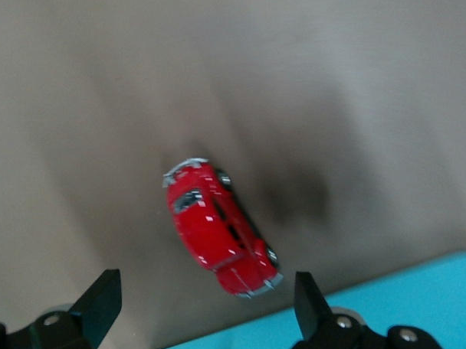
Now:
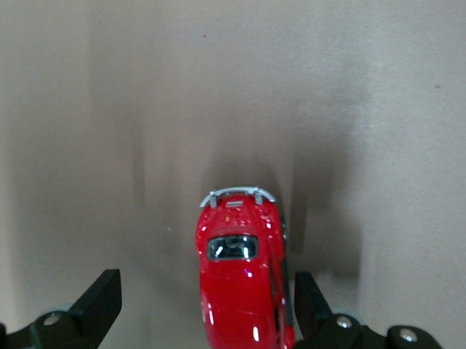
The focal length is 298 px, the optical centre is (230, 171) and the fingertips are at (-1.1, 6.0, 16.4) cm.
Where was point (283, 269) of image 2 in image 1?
[233, 202]
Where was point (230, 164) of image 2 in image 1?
[171, 152]
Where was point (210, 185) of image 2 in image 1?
[165, 171]
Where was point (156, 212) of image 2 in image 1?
[143, 204]
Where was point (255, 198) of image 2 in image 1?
[193, 165]
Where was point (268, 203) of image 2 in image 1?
[204, 164]
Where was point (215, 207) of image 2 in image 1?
[173, 182]
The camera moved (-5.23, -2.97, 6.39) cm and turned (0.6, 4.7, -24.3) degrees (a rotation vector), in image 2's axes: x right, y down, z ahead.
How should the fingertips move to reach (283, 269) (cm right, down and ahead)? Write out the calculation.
Same point in image 1: (233, 202)
Lens distortion: small
With the camera's turn undone = (233, 202) rotated by (-0.6, -4.7, 24.3) degrees = (195, 199)
Parallax in x = 195 - 283 = -88 px
Pixels from centre = 195 - 230 = -35 px
Depth = (focal length * move right - pixels from centre * move ahead) / parallax = (298 * (-5.23) - (-35) * 6.39) / (-88) = (-1558.54 - (-223.65)) / (-88) = -1334.89 / (-88) = 15.2 cm
Right of the camera = (x - centre x) * depth / focal length = (283 - 230) * 15.2 / 298 = 2.7 cm
Down from the camera = (y - centre y) * depth / focal length = (269 - 171) * 15.2 / 298 = 5.0 cm
Offset = (right, down, depth) - fingertips = (2.7, 5.0, 15.2) - (-1.1, 6.0, 16.4) = (3.8, -1.0, -1.2) cm
Would closing now pinch that exact spot? maybe
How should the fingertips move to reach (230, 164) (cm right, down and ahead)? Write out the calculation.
Same point in image 1: (171, 152)
Lens distortion: small
With the camera's turn undone = (171, 152) rotated by (-0.6, -4.7, 24.3) degrees = (159, 127)
Parallax in x = 159 - 230 = -71 px
Pixels from centre = 159 - 230 = -71 px
Depth = (focal length * move right - pixels from centre * move ahead) / parallax = (298 * (-5.23) - (-71) * 6.39) / (-71) = (-1558.54 - (-453.69)) / (-71) = -1104.85 / (-71) = 15.6 cm
Right of the camera = (x - centre x) * depth / focal length = (230 - 230) * 15.6 / 298 = 0.0 cm
Down from the camera = (y - centre y) * depth / focal length = (164 - 171) * 15.6 / 298 = -0.4 cm
Offset = (right, down, depth) - fingertips = (0.0, -0.4, 15.6) - (-1.1, 6.0, 16.4) = (1.1, -6.4, -0.8) cm
Would closing now pinch that exact spot? no
